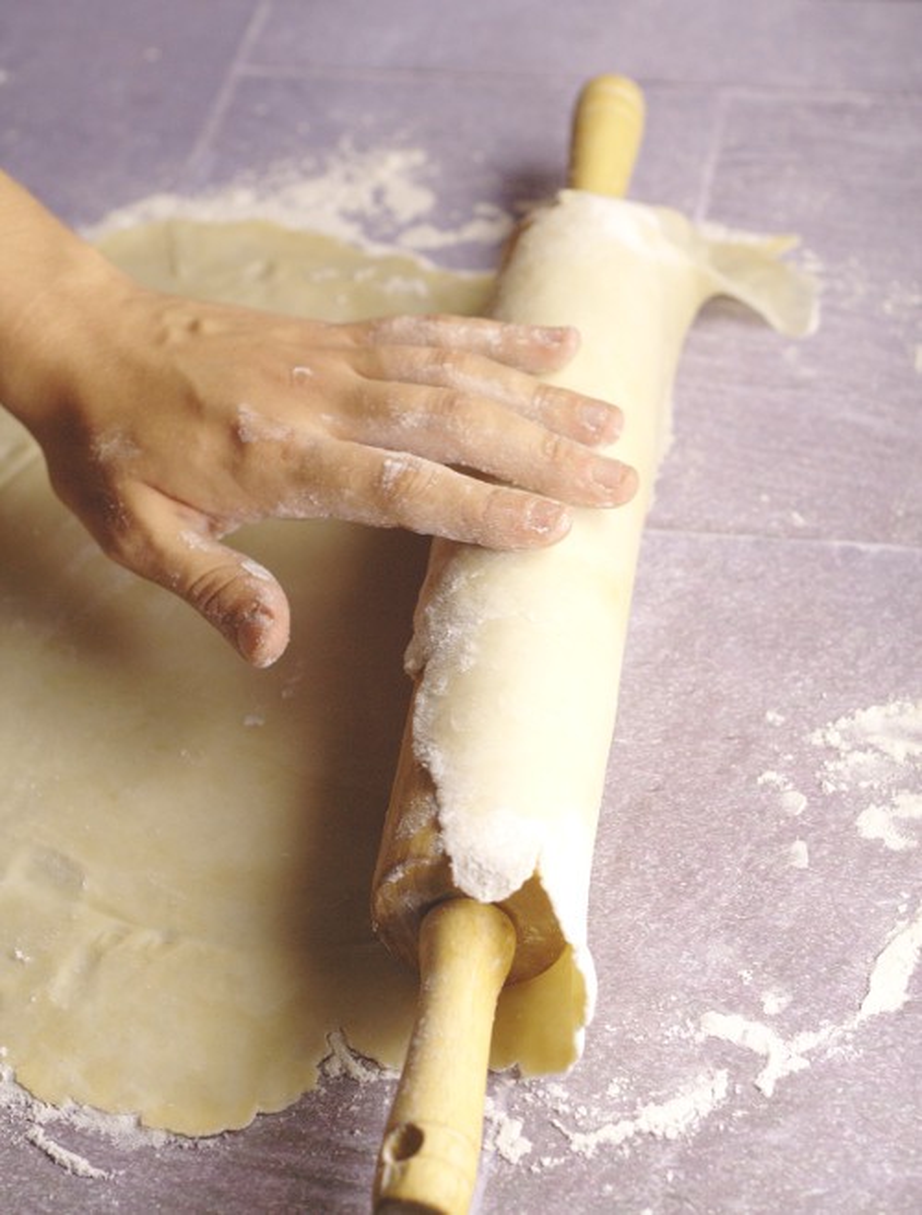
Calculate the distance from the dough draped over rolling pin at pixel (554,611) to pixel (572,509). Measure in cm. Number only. 3.6
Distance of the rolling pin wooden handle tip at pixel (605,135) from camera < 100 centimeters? Yes.
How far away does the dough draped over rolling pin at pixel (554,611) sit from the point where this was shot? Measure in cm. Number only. 58.4
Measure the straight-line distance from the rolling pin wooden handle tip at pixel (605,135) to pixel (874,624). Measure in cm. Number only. 22.0
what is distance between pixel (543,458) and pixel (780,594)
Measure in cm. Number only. 11.6
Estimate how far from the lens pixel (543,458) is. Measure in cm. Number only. 59.8
